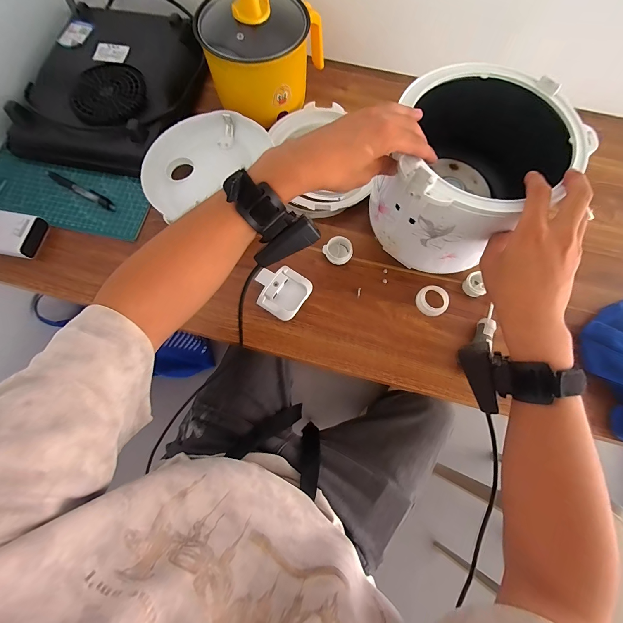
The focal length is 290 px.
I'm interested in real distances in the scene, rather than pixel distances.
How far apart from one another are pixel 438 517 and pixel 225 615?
3.337 feet

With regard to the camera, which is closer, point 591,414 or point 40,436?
point 40,436

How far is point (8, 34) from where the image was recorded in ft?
1.735

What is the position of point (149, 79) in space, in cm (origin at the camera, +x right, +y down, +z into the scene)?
(-27.2, -38.9, 49.4)

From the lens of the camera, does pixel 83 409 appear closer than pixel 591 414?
Yes

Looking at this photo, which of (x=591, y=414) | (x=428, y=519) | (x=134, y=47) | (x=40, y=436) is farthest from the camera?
(x=428, y=519)

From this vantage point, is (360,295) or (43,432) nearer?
(43,432)

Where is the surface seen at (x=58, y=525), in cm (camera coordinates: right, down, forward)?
(-15.4, 13.1, 18.0)

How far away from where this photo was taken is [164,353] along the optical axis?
940 millimetres

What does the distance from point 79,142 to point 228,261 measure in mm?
420

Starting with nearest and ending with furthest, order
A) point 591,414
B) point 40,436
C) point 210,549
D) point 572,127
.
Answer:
point 40,436
point 210,549
point 572,127
point 591,414

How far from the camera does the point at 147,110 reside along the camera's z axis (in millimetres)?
479

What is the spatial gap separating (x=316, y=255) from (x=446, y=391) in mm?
273

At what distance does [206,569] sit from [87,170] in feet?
2.047

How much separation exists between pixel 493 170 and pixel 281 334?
0.386 m

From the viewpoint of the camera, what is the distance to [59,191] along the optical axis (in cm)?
49.2

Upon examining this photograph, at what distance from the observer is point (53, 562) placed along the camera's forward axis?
170 millimetres

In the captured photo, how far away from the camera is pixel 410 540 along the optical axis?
3.323ft

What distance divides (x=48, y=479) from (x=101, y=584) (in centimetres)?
7.4

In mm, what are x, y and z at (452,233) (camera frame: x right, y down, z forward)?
(161, -89, 335)

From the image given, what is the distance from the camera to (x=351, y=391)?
1043 millimetres

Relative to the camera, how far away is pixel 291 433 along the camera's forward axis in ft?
1.840

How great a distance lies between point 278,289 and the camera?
0.435 m
